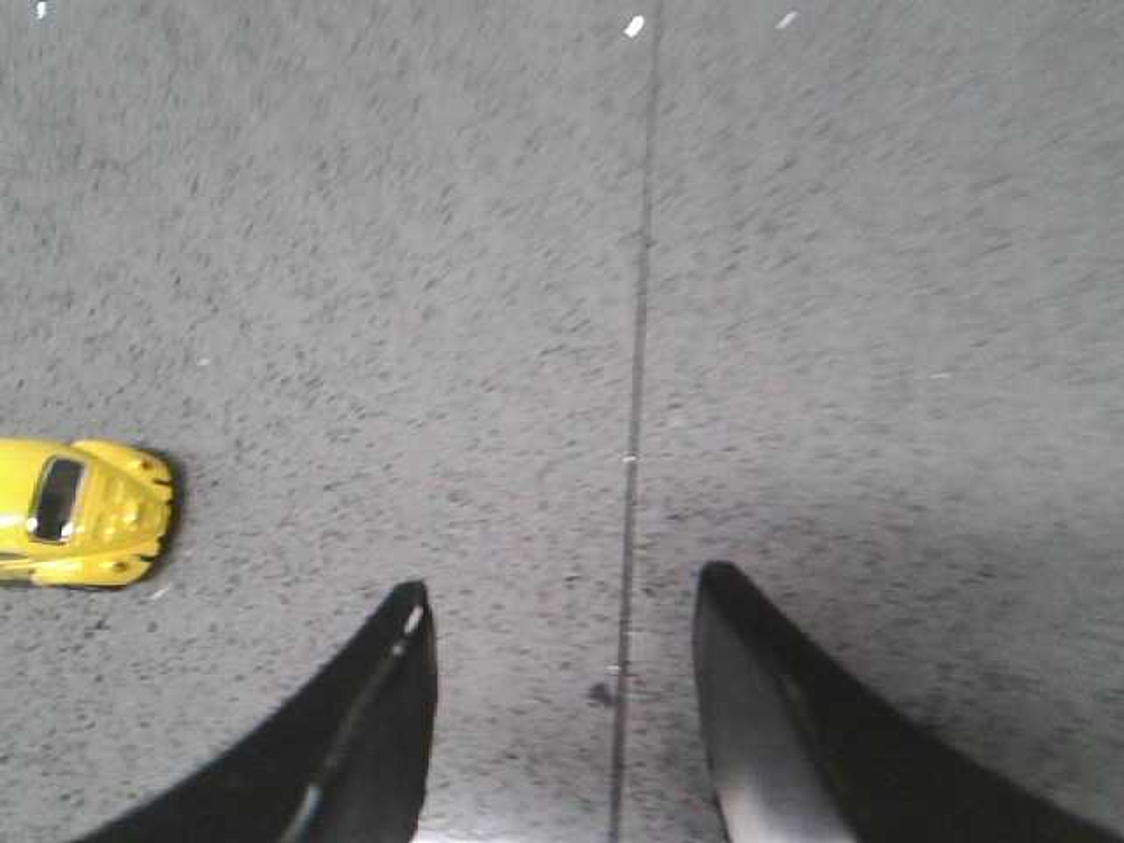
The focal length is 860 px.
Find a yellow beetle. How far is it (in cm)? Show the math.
Location: (83, 504)
Edge pixels: (83, 585), (86, 441)
Size in pixels = √((86 - 83)² + (585 - 441)²) = 144 px
Actual size ≈ 4.6 cm
Depth = focal length × actual size / size in pixels = 860 × 4.6 / 144 = 27.5 cm
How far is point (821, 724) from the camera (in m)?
0.08
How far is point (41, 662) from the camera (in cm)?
27.5
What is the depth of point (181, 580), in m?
0.28
